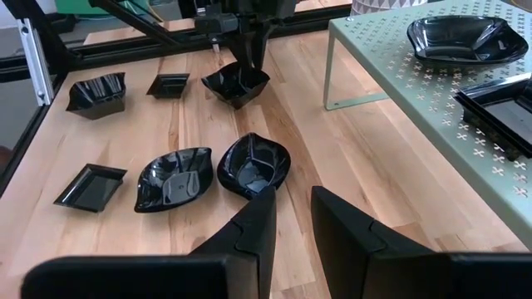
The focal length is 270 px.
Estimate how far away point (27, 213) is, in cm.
32.7
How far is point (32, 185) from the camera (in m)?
0.36
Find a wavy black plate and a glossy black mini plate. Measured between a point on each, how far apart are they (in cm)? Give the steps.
Wavy black plate: at (176, 177), depth ≈ 32.5 cm
Glossy black mini plate: at (87, 193), depth ≈ 33.3 cm
Difference across the image ≈ 11.7 cm
Depth difference = 33.3 − 32.5 = 0.8 cm
Total distance = √(difference across the image² + depth difference²) = √(11.7² + 0.8²) = 11.7 cm
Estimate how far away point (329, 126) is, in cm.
39.7
